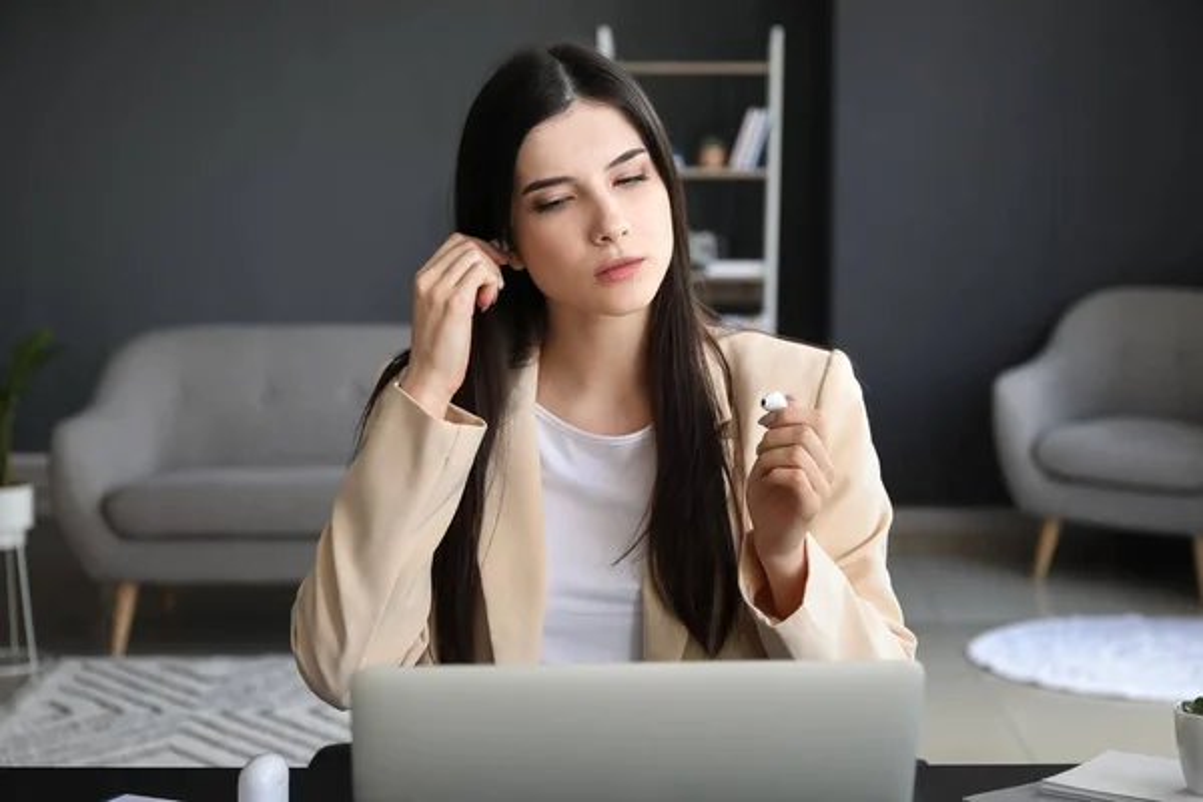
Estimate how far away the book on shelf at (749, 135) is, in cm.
635.5
